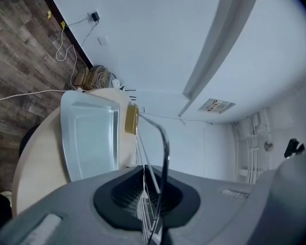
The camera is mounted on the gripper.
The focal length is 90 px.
> Which one's nearer, the point at (82,51) or the point at (128,100)?
point at (128,100)
> Report the depth value at the point at (133,145). Answer in centimetres. Just the number.
64.2
> Estimate how far from the lens the point at (150,76) is. Answer in centimetres. Just the number.
106.9
> Please tell me the depth of the point at (175,123) as seen from the camera. Answer in centimetres. Just the number.
194.4
